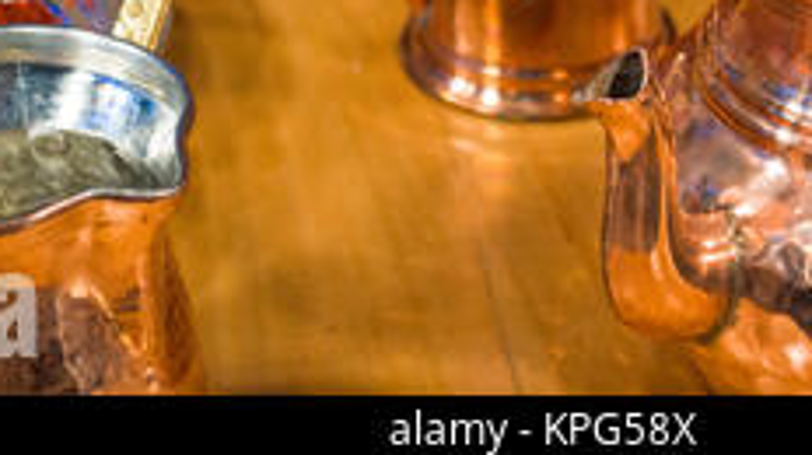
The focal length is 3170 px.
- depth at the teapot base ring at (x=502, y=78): 1079mm
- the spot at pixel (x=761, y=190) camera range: 857mm
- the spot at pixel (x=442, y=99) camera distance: 1088mm
